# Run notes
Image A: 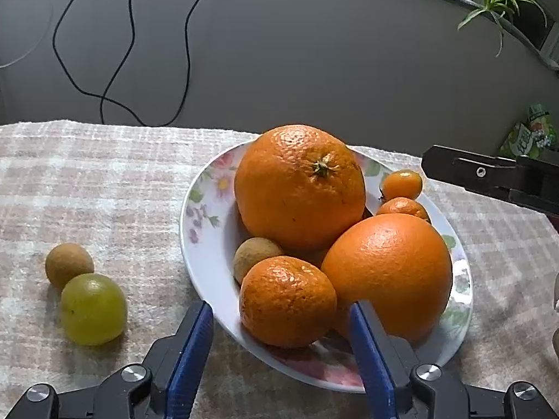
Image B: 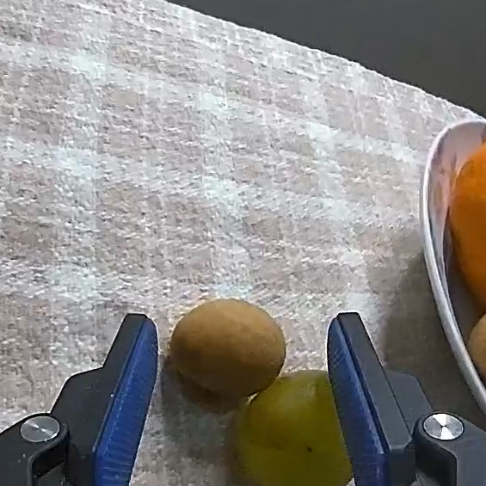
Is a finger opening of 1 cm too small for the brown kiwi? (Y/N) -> Y.
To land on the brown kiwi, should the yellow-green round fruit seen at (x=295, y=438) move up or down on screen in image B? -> Up.
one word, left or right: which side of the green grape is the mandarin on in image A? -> Right.
